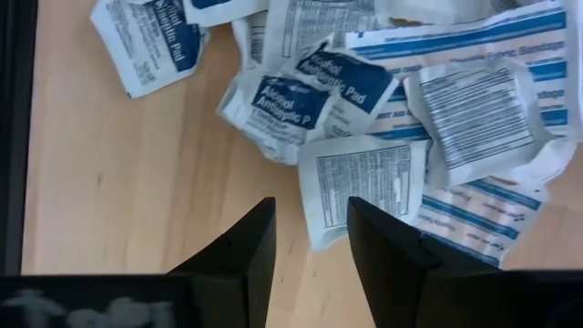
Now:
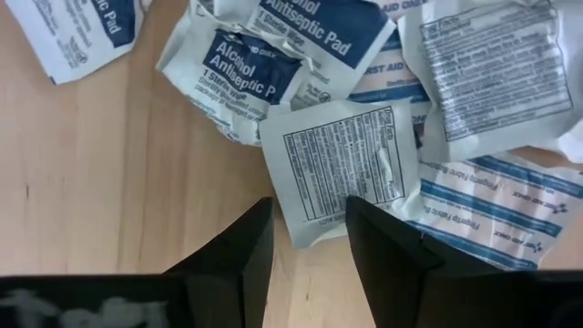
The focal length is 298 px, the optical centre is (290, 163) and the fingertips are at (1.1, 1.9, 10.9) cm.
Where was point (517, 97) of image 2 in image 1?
[495, 134]
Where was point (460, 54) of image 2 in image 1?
[450, 104]
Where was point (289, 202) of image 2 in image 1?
[313, 213]
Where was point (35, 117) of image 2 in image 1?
[109, 120]
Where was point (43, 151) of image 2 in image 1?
[113, 149]
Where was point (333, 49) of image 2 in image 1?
[352, 99]
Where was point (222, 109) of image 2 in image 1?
[269, 138]
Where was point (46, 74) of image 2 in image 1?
[125, 89]
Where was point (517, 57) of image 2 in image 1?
[491, 106]
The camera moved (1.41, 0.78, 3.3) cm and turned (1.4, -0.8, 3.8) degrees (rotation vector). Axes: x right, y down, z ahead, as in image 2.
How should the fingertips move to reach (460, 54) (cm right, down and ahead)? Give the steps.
In image 1: (450, 104)
Lens distortion: small
Corrected for the turn = (450, 104) rotated by (-1.4, 0.8, -3.8) degrees = (451, 100)
Parallax in y = 100 - 54 = 46 px
Pixels from centre = 100 - 163 = -63 px
Depth = (focal length × move down - pixels from centre × move ahead) / parallax = (298 × 0.78 - (-63) × 3.3) / 46 = (232.44 - (-207.9)) / 46 = 440.34 / 46 = 9.6 cm
Right of the camera = (x - centre x) × depth / focal length = (460 - 290) × 9.6 / 298 = 5.5 cm
Down from the camera = (y - centre y) × depth / focal length = (54 - 163) × 9.6 / 298 = -3.5 cm
From the fingertips = (right, down, depth) - fingertips = (5.5, -3.5, 9.6) - (1.1, 1.9, 10.9) = (4.4, -5.4, -1.3) cm
Between the fingers? no
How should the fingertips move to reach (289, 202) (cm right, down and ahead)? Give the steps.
In image 1: (313, 213)
Lens distortion: small
Corrected for the turn = (313, 213) rotated by (-1.4, 0.8, -3.8) degrees = (321, 219)
Parallax in x = 321 - 289 = 32 px
Pixels from centre = 321 - 290 = 31 px
Depth = (focal length × move right - pixels from centre × move ahead) / parallax = (298 × 1.41 - 31 × 3.3) / 32 = (420.18 - 102.3) / 32 = 317.88 / 32 = 9.9 cm
Right of the camera = (x - centre x) × depth / focal length = (289 - 290) × 9.9 / 298 = 0.0 cm
Down from the camera = (y - centre y) × depth / focal length = (202 - 163) × 9.9 / 298 = 1.3 cm
From the fingertips = (right, down, depth) - fingertips = (0.0, 1.3, 9.9) - (1.1, 1.9, 10.9) = (-1.1, -0.6, -1.0) cm
Between the fingers? yes
